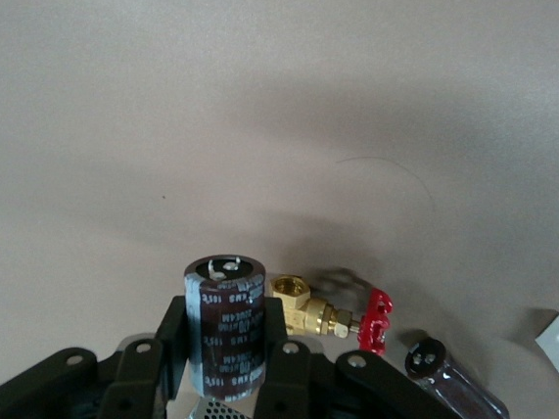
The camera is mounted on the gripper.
The dark brown capacitor at (227,325) is approximately 2.7 centimetres in width.
The overall length of the dark brown capacitor at (227,325) works out to 5.3 centimetres.
